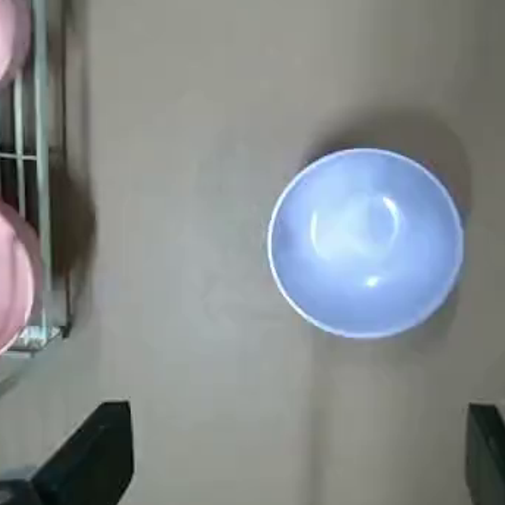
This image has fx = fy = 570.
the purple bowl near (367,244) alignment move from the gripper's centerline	right 3 cm / up 0 cm
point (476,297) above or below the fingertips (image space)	above
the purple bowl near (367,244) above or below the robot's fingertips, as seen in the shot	above
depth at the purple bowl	44 cm
